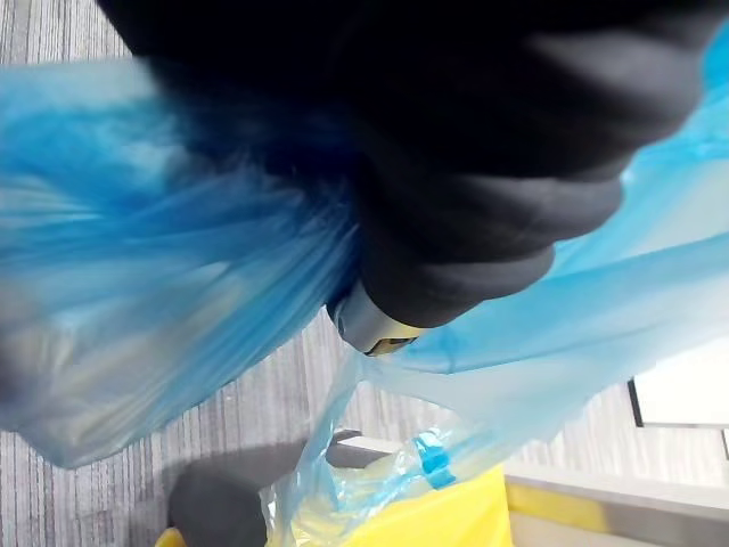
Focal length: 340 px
**the depth at the surface at (197, 204)? No need to be exact.**
74 millimetres

**Looking at this photo, what's the depth of the surface at (162, 119)? No need to be exact.**
65 millimetres

**distance from camera to the surface at (568, 252)? No need to be exact.**
152 millimetres

**camera to the surface at (105, 454) distance pls
No need to be exact.**
82 millimetres

**Which is nearest the camera out of the surface at (435, 309) and the surface at (694, 212)?**
the surface at (435, 309)

**In this image, is the surface at (165, 528) over 300 millimetres away from the camera? Write 1 for yes and 0 for no.**
1

